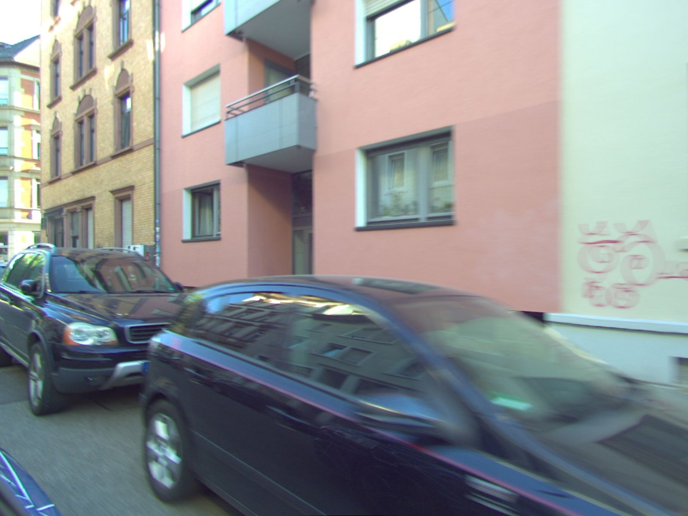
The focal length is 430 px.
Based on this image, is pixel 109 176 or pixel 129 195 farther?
pixel 109 176

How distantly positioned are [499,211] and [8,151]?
119ft

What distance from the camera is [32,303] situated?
4.88 m

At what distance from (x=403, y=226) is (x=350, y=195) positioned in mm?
1242

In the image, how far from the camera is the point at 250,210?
947 centimetres

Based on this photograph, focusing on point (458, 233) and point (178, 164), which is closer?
point (458, 233)

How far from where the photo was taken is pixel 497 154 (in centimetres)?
567

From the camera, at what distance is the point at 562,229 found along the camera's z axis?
5.11 metres

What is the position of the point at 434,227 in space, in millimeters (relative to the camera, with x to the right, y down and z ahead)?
(1330, -433, 6300)

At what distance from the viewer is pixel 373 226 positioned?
7358 mm

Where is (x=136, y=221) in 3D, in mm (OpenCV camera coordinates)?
(-6509, -1107, 13571)

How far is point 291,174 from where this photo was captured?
33.9 feet

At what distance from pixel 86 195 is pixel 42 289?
13374 mm

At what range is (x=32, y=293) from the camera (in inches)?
194

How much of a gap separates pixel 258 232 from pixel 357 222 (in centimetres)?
314

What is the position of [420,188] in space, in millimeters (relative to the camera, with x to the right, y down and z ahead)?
(1285, -1124, 7159)

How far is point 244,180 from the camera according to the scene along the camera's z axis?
9.54 m

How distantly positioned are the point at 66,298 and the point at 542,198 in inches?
223

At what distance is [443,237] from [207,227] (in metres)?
8.00

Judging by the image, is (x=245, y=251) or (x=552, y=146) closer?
(x=552, y=146)

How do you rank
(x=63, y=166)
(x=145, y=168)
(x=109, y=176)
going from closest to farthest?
1. (x=145, y=168)
2. (x=109, y=176)
3. (x=63, y=166)

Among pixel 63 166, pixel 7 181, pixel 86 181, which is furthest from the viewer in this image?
pixel 7 181

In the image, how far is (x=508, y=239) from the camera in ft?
18.3
